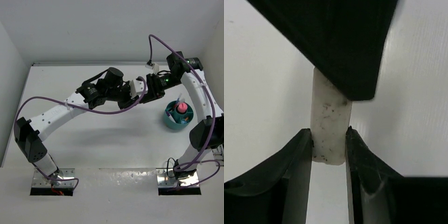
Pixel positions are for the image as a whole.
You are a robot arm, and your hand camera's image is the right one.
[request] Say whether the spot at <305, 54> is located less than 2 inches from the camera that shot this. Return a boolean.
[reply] False
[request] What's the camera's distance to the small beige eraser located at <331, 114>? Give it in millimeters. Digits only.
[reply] 131
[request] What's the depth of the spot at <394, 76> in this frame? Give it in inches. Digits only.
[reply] 15.9
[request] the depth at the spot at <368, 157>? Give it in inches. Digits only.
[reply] 3.9
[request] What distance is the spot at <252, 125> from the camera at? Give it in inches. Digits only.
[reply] 17.0
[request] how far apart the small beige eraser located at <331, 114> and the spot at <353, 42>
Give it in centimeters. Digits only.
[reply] 4.3
